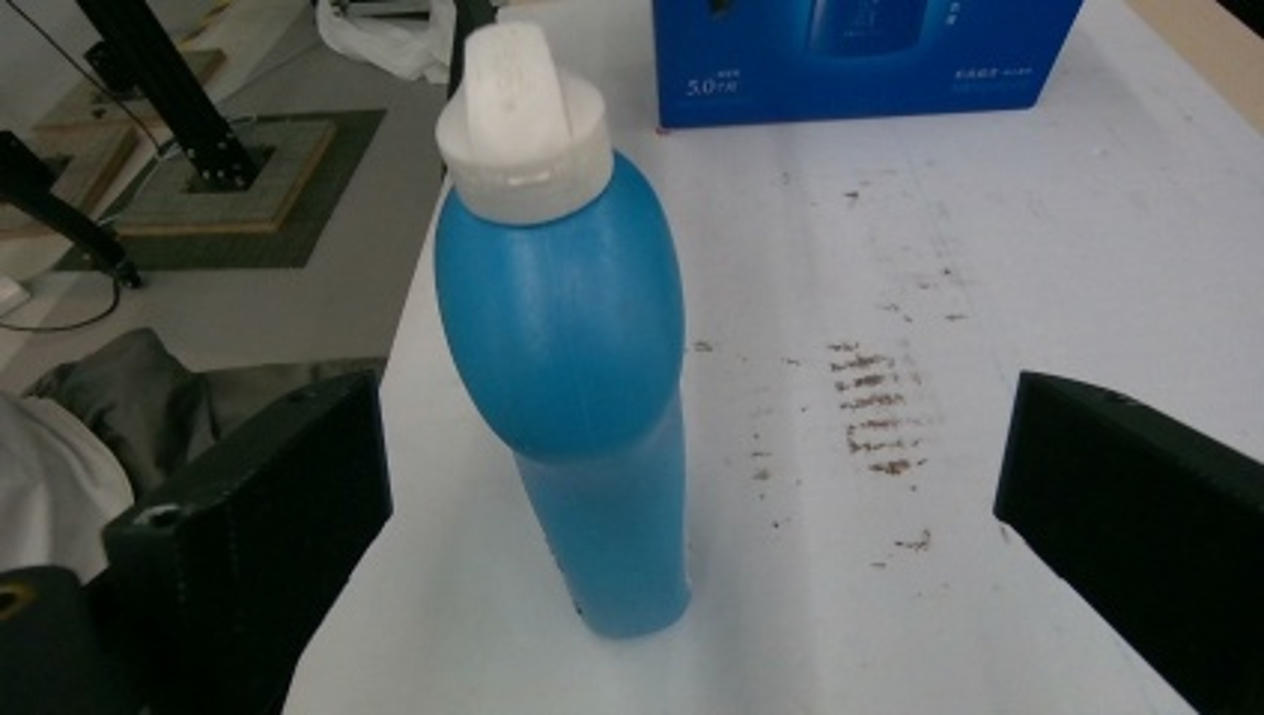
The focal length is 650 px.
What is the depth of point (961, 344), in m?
0.308
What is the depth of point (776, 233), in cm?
36.7
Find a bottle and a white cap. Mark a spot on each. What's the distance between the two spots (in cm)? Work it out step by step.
Bottle: pixel (555, 251), depth ~ 12.2 cm
White cap: pixel (520, 132), depth ~ 11.4 cm
Difference across the image ~ 2.1 cm
Depth difference = 12.2 - 11.4 = 0.8 cm
Distance = sqrt(difference across the image**2 + depth difference**2) = sqrt(2.1**2 + 0.8**2) = 2.2 cm
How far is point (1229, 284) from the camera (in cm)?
31.5
